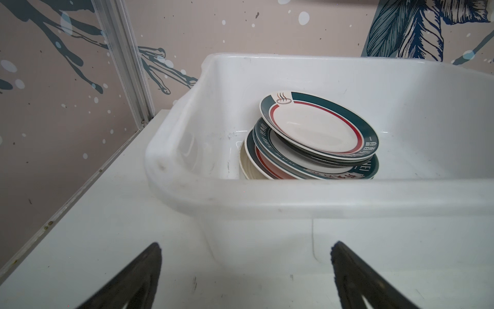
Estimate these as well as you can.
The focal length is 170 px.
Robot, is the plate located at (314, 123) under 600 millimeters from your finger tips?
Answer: yes
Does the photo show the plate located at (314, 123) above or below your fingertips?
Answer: above
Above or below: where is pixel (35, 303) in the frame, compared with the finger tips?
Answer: below
